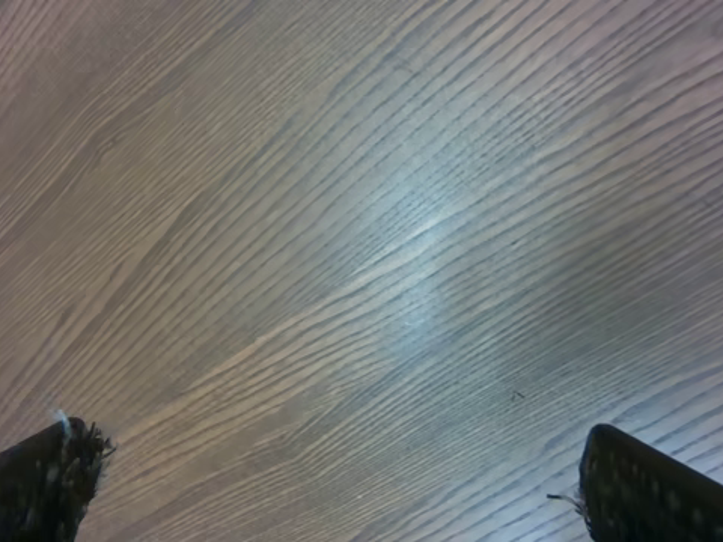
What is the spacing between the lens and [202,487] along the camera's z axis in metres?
0.405

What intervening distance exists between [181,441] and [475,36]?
0.382 m

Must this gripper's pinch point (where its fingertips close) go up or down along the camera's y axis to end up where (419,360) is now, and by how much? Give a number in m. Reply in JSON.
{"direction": "down", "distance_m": 0.028}

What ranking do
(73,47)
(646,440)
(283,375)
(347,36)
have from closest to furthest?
(646,440), (347,36), (283,375), (73,47)

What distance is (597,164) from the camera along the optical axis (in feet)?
0.993

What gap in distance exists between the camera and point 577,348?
1.036 ft

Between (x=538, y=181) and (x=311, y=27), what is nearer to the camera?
(x=538, y=181)

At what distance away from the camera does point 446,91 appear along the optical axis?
1.057 feet

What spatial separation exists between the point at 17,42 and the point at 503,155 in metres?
0.424

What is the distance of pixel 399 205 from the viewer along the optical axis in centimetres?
33.8

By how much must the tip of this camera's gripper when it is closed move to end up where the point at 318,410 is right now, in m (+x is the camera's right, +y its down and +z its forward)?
(-0.030, 0.071, 0.274)

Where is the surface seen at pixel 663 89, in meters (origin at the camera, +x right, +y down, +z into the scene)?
(0.177, -0.107, 0.290)

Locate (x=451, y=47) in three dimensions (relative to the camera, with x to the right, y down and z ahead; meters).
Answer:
(0.058, -0.146, 0.319)

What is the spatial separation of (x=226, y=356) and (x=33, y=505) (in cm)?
32.2

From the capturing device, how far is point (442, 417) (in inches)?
13.54

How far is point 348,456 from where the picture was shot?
1.201 ft

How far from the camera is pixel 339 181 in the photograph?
0.348 meters

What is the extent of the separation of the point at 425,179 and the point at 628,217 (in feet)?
0.416

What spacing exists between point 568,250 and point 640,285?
47mm

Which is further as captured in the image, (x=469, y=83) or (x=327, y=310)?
(x=327, y=310)

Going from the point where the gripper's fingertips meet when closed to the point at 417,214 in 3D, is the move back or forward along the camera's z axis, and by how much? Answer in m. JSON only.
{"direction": "forward", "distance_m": 0.240}

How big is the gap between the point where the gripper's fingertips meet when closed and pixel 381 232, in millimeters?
256

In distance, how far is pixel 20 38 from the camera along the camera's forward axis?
1.352 feet

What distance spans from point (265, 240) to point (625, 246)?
24.3 centimetres

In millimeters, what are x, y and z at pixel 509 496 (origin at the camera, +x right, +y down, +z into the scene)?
(101, 154, 336)

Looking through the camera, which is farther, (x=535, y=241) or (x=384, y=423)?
(x=384, y=423)

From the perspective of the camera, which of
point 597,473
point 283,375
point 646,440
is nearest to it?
point 597,473
